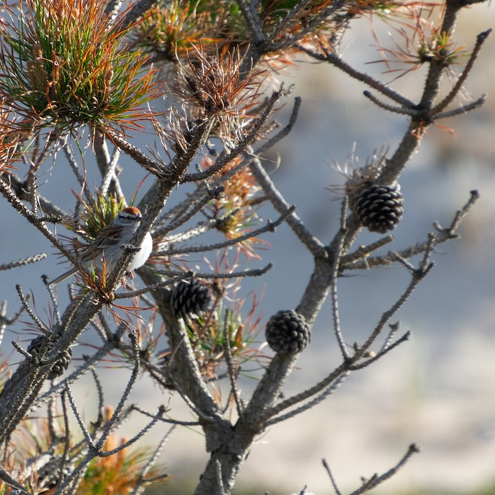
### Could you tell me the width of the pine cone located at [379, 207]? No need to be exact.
5 cm

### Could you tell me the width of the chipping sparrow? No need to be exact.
5 cm

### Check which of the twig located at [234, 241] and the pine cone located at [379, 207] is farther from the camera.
the pine cone

